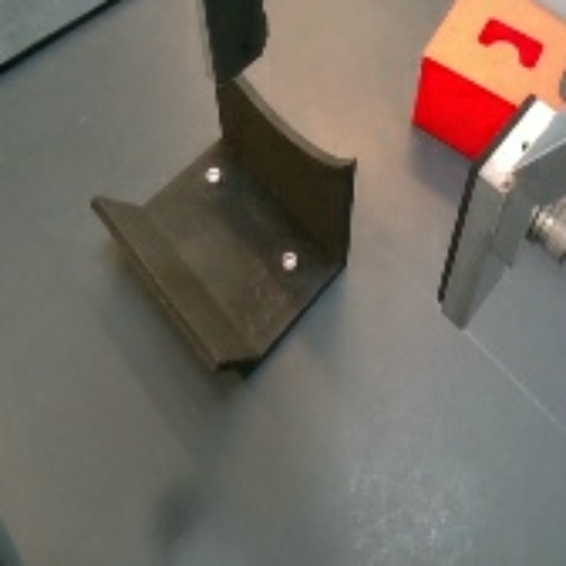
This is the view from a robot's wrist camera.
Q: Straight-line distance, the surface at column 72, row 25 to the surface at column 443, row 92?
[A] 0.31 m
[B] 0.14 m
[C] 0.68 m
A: A
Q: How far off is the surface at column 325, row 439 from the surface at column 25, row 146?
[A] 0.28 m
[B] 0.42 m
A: A
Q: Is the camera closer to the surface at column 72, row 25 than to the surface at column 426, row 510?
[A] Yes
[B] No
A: B
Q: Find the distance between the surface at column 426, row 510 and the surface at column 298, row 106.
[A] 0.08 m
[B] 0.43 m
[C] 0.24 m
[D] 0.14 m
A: C
